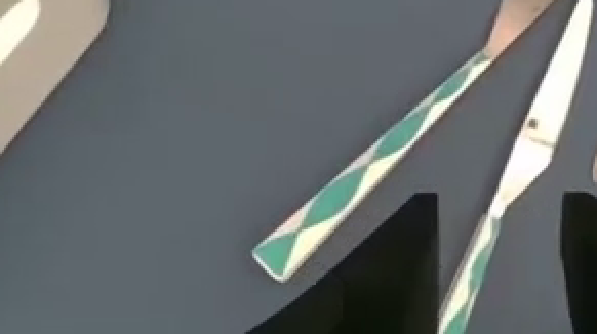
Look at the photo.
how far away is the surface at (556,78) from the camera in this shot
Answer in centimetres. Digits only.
26.4
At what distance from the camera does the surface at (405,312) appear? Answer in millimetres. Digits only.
68
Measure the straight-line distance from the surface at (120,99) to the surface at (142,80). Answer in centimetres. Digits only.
1.0
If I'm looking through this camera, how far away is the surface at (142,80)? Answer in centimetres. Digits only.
25.8
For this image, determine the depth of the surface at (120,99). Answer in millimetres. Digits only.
256
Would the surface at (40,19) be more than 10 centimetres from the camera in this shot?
Yep.
